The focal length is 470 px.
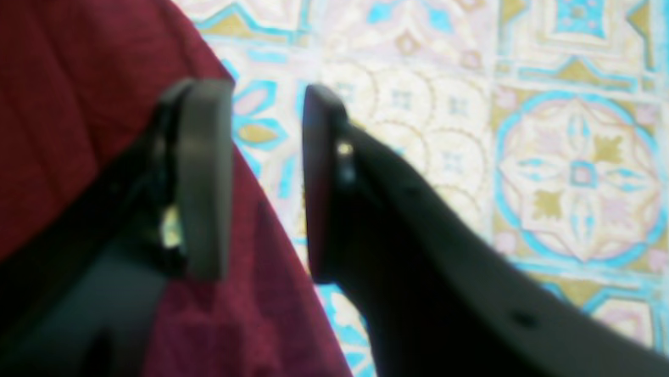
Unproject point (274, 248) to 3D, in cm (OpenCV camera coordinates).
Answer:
(-2.7, 2.6, 20.7)

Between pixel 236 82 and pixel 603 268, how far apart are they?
0.193m

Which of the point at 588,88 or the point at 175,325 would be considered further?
the point at 588,88

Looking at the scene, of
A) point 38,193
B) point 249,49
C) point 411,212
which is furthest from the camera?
point 249,49

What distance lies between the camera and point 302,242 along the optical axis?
0.703 feet

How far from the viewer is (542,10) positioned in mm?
259

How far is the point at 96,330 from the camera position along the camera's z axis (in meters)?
0.064

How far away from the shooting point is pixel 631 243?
24.9cm

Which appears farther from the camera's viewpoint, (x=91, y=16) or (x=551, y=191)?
(x=551, y=191)

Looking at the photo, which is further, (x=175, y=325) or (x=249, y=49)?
(x=249, y=49)

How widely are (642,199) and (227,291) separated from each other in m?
0.205

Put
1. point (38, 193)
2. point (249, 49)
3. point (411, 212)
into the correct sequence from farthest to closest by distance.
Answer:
point (249, 49) > point (38, 193) > point (411, 212)

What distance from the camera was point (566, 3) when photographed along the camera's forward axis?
10.33 inches

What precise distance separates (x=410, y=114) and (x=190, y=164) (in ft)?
0.536

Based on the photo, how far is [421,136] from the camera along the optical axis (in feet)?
0.769

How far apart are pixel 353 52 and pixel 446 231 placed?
0.576 feet

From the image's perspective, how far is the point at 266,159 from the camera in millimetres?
217

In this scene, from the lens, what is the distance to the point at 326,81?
22.8 cm

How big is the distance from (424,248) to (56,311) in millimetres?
49

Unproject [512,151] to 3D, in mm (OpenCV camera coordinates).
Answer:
(85, -19, 243)

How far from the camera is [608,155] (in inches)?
9.99

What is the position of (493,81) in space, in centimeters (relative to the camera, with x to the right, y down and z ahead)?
(7.9, -5.4, 24.6)
